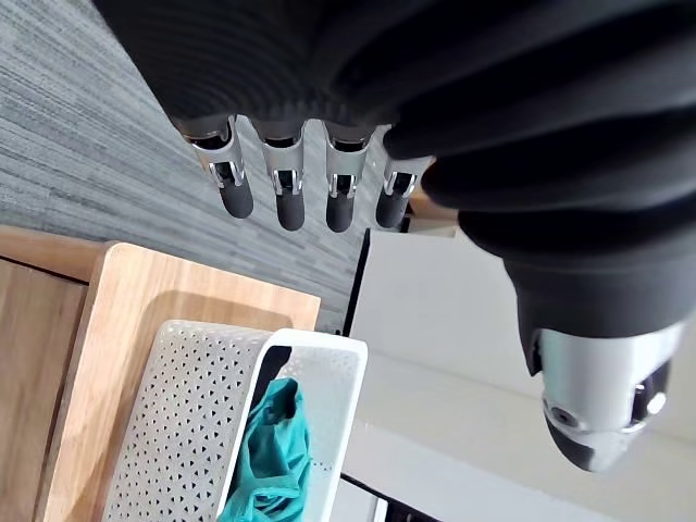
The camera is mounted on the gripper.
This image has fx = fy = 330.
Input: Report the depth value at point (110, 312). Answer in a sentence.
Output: The camera is 33.8 centimeters from point (110, 312).
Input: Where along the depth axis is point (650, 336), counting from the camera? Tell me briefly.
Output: 7.9 centimeters, roughly.
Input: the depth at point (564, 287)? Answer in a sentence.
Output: I'd say 7.7 centimeters.
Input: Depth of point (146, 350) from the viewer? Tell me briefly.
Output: Roughly 37.4 centimeters from the viewpoint.
